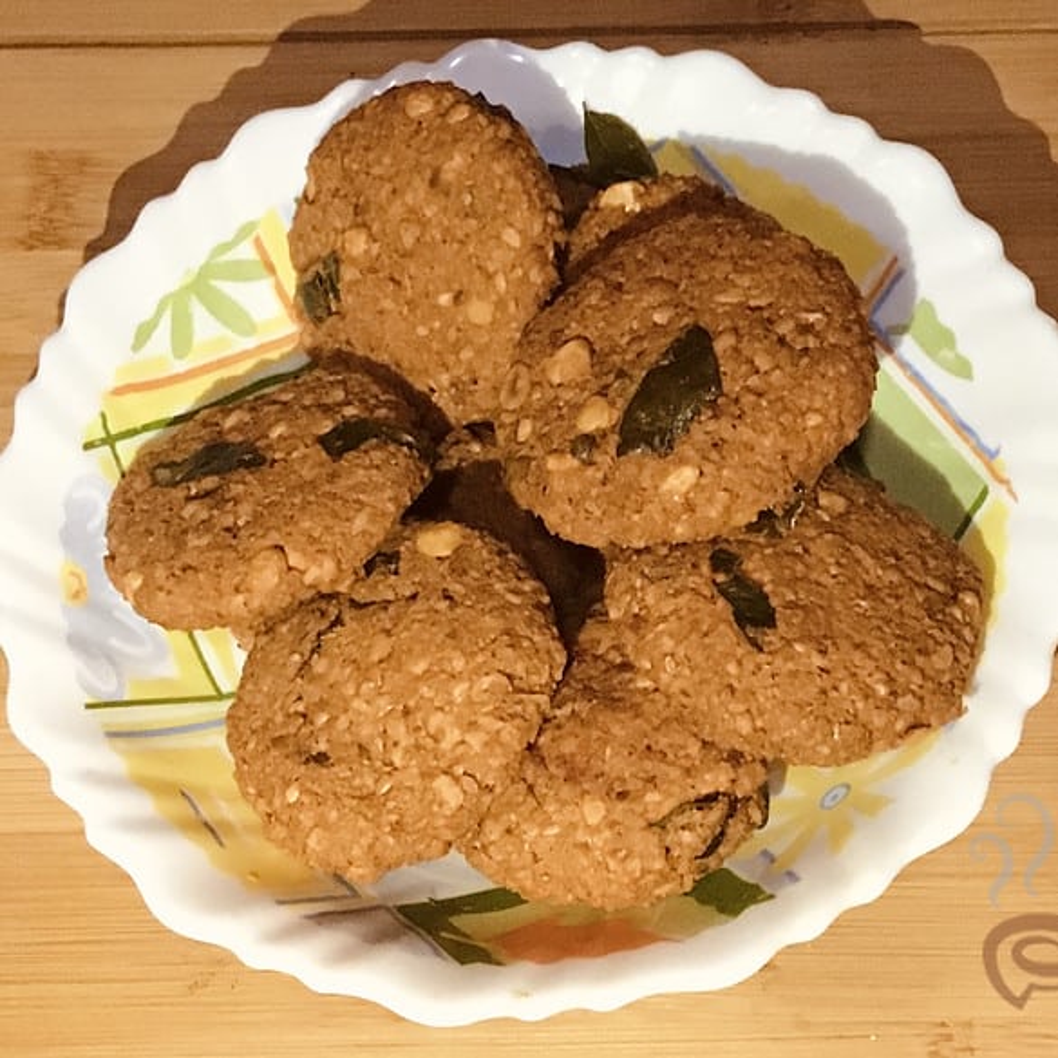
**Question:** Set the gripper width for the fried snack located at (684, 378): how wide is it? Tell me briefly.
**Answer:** I'd put it at 0.063 meters.

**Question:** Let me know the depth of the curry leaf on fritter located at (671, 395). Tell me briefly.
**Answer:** 0.301 meters from the camera.

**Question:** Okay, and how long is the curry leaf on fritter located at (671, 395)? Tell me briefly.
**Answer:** Roughly 0.023 meters at its longest.

